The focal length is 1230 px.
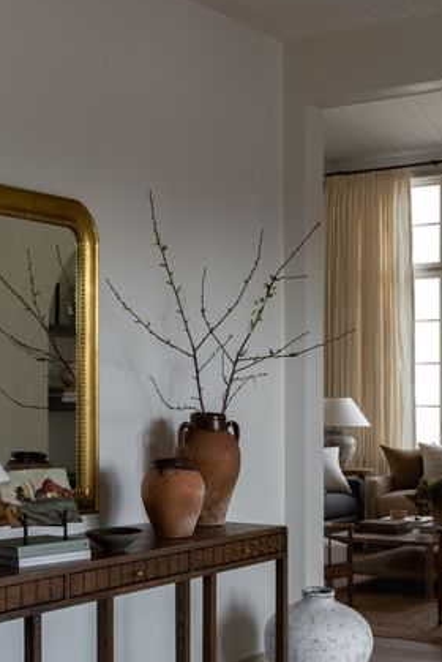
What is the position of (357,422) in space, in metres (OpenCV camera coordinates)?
(1.15, 0.77, 10.38)

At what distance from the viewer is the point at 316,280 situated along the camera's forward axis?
19.5 ft

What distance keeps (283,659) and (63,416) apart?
1.31 metres

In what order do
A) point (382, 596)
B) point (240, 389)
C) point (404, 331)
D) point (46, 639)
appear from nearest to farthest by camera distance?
point (46, 639) → point (240, 389) → point (382, 596) → point (404, 331)

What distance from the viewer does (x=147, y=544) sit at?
13.8ft

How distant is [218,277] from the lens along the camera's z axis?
552 centimetres

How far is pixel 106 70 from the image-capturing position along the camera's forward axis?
4.86m

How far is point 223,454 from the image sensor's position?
4.78 metres

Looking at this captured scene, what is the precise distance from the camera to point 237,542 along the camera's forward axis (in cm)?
452

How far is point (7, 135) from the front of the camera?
14.3 ft

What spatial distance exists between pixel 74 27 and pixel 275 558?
2160 millimetres

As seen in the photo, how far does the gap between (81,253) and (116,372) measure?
0.50 m

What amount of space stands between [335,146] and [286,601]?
7.04 meters

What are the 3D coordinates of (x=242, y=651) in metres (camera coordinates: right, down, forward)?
(0.10, 1.46, 5.53)

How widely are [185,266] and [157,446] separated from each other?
798mm

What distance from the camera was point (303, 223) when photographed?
19.4 ft

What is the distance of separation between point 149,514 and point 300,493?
1519 mm

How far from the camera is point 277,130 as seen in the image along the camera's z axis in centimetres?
593

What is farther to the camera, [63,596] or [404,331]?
[404,331]

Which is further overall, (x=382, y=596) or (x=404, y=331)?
(x=404, y=331)

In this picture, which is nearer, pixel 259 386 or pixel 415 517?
pixel 259 386

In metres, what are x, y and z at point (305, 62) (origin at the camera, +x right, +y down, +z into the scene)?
(0.40, -1.26, 5.91)

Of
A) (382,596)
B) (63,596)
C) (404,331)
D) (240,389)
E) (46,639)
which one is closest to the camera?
(63,596)
